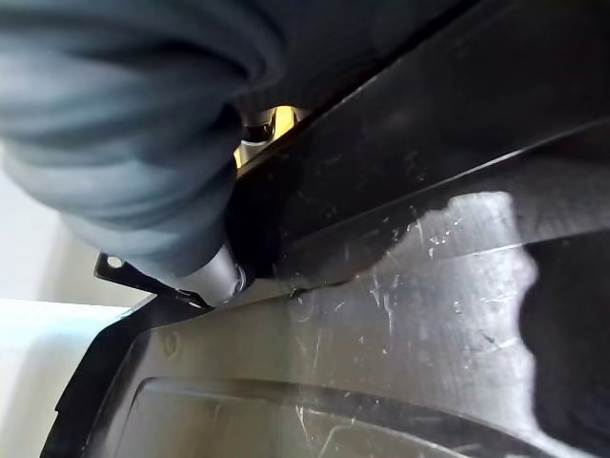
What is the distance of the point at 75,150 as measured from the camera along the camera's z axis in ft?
0.23

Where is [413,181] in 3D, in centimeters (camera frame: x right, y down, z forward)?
(4.6, -2.3, 11.4)

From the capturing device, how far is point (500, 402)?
80 mm

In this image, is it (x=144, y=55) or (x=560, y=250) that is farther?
(x=560, y=250)

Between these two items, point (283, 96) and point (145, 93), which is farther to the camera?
point (283, 96)

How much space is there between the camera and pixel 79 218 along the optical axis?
0.09m

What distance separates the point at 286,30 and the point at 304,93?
0.087 feet

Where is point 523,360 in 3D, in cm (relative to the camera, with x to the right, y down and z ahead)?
(6.2, 3.1, 8.0)

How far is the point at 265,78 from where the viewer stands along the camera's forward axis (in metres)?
0.08

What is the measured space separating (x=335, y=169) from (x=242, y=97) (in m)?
0.04

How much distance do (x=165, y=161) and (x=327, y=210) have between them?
0.07 metres

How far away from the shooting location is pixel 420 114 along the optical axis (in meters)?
0.10

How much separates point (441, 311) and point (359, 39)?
3.31 inches

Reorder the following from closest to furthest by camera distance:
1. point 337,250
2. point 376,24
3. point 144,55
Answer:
point 144,55 → point 376,24 → point 337,250

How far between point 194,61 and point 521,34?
0.281ft

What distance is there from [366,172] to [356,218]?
0.067ft

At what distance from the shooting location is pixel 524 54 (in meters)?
0.08

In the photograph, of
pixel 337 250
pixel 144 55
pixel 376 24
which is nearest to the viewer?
pixel 144 55

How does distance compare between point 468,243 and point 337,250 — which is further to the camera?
point 337,250

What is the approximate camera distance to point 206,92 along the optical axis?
2.79 inches

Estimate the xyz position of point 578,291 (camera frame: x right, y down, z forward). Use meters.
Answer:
(0.074, 0.012, 0.077)

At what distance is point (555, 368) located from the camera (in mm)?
75

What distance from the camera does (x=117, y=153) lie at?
0.07 meters
